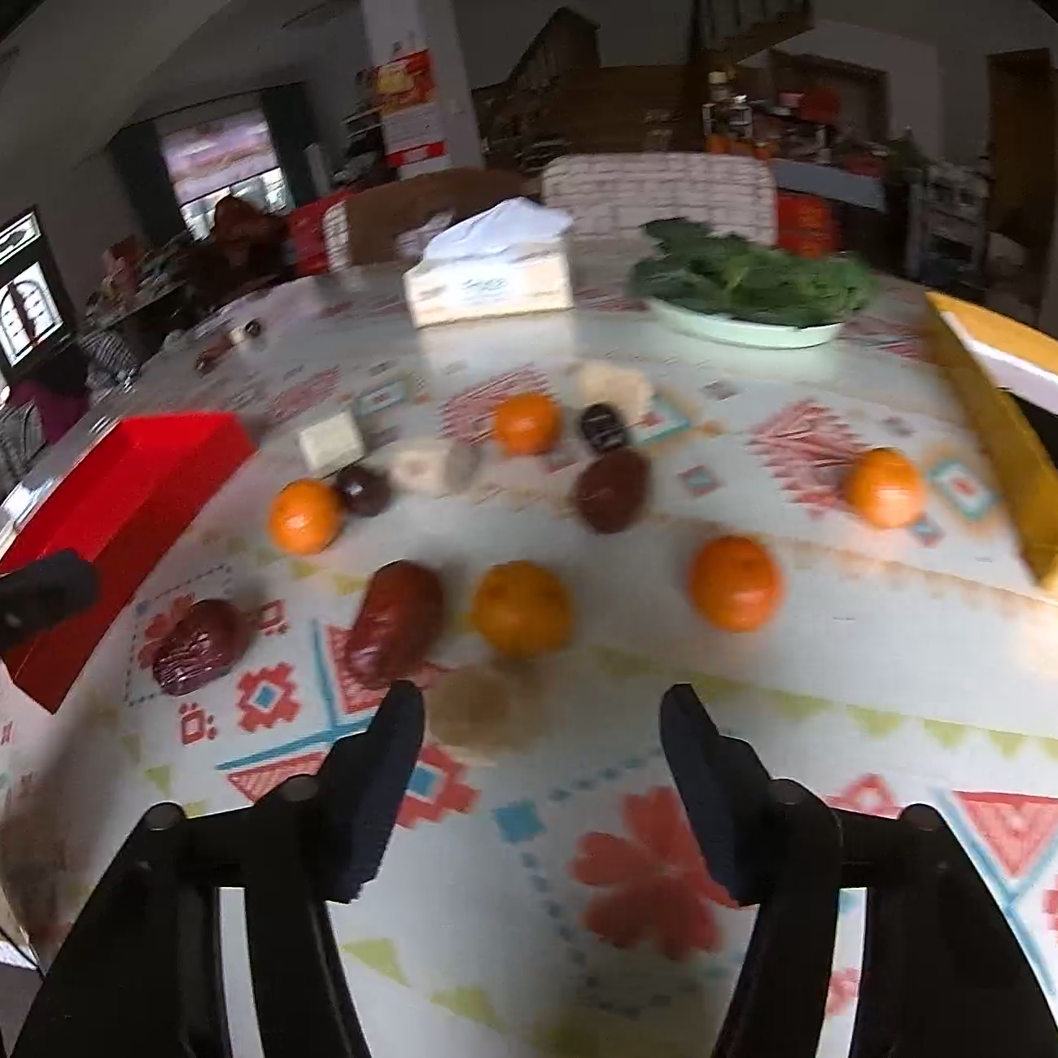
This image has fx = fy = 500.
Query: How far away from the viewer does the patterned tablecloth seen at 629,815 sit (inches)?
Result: 5.2 inches
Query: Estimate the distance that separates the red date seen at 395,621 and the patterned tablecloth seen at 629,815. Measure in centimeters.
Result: 9.7 centimeters
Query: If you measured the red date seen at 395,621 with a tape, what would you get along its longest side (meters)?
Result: 0.047 meters
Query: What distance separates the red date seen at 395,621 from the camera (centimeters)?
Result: 16.2 centimeters
